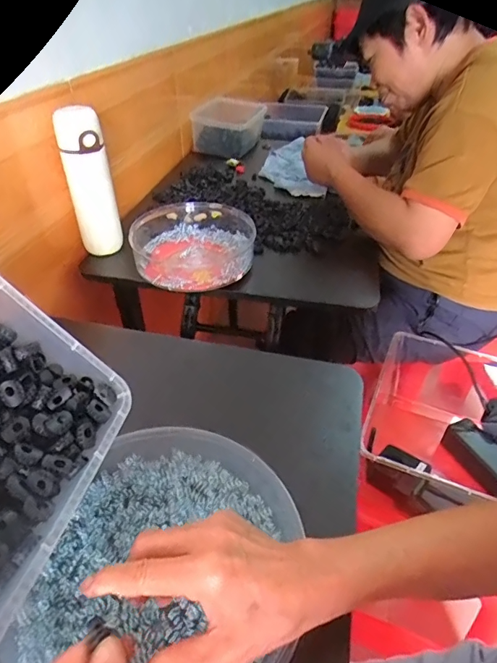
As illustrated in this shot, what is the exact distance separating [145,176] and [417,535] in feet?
3.60

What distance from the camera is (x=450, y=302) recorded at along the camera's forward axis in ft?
2.96

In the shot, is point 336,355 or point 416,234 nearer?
point 416,234

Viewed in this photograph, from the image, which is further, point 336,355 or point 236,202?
point 336,355

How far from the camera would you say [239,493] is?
0.41 metres

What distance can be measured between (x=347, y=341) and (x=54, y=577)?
2.406ft

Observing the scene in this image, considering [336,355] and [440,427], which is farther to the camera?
[336,355]

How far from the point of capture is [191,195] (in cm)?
91.1

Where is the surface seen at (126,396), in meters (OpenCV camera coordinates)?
(-0.113, 0.060, 0.405)

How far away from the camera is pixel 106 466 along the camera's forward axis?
1.382 ft

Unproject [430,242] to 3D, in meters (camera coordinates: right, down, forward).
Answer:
(0.317, -0.154, 0.761)

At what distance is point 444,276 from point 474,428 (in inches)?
11.77

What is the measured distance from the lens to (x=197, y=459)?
428 mm

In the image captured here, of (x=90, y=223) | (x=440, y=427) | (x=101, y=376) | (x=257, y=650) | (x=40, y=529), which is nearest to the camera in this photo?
(x=257, y=650)

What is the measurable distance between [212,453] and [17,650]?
0.668ft

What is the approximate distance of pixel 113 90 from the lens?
1.07 metres

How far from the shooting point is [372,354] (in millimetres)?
977

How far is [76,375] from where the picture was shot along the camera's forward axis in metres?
0.40

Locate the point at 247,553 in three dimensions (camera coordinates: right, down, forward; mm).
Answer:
(-1, 137, 272)

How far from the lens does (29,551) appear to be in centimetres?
30.0

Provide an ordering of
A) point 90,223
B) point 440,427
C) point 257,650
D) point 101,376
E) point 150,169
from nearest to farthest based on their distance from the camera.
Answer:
point 257,650, point 101,376, point 90,223, point 440,427, point 150,169

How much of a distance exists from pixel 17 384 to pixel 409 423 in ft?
2.41

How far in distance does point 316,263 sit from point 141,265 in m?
0.29
